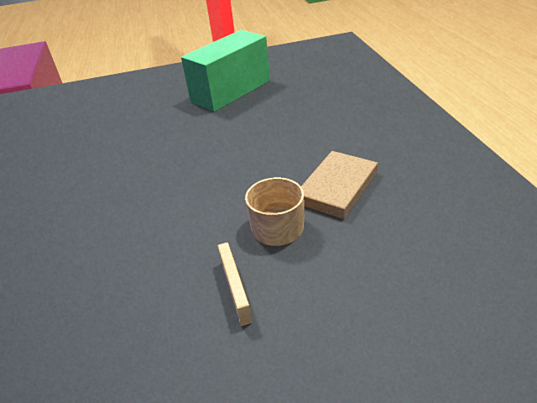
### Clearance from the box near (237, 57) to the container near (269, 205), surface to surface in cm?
22

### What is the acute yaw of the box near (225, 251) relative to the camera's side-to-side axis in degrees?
73

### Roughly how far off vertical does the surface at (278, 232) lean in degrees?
2

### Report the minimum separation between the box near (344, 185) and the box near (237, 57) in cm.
19

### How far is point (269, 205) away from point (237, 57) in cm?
25

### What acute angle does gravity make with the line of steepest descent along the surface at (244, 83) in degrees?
0

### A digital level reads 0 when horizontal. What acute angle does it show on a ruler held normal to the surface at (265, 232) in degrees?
3

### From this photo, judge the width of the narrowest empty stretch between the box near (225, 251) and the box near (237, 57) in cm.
27

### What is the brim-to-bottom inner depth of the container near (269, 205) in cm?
3

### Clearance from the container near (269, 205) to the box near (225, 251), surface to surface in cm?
3

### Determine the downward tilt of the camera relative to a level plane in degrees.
40

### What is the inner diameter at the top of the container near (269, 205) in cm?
5

